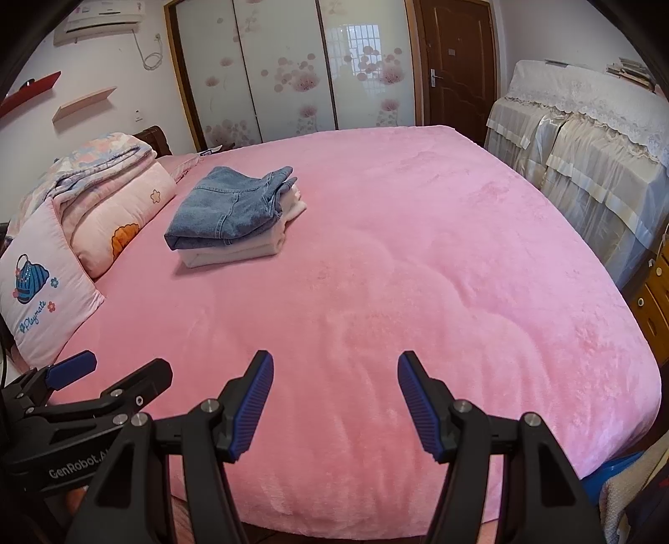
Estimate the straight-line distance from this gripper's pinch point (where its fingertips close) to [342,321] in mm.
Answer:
248

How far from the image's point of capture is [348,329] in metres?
0.36

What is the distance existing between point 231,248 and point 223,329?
0.20m

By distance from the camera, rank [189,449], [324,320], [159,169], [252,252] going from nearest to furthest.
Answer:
[189,449] → [324,320] → [252,252] → [159,169]

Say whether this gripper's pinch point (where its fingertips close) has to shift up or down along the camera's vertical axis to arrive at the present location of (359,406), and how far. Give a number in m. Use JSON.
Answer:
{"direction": "down", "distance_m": 0.103}

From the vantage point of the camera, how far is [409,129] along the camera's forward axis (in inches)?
49.73

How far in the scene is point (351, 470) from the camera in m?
0.23

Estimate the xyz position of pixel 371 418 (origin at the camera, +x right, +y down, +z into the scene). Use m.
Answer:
(0.041, 0.150, 0.268)

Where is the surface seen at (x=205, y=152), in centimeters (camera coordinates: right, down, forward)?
(-114.3, -119.5, 181.7)

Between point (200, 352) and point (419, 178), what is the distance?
2.425 ft

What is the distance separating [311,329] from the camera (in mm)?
375

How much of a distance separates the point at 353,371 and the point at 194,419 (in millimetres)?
266

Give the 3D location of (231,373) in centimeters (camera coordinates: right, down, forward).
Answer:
(-14.8, 12.1, 33.3)

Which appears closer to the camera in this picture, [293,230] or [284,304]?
[284,304]

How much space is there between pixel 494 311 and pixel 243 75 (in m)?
2.49

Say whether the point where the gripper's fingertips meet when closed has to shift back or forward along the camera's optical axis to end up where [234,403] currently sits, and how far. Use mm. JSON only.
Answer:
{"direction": "back", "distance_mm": 47}

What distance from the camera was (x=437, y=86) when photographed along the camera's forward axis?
1.94 metres

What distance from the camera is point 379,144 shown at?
1.07m

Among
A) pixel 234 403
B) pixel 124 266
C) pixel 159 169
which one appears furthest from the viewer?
pixel 159 169

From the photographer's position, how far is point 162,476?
50 millimetres

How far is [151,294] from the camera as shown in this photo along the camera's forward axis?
484 millimetres

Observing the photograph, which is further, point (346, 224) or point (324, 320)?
point (346, 224)

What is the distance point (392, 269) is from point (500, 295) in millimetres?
195

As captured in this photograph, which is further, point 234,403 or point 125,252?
point 125,252

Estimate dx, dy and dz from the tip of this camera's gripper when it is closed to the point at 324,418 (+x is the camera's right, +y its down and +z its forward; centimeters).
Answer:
(-1.5, 11.6, 14.5)

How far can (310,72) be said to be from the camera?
1.56 m

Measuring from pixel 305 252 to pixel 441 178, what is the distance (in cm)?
51.6
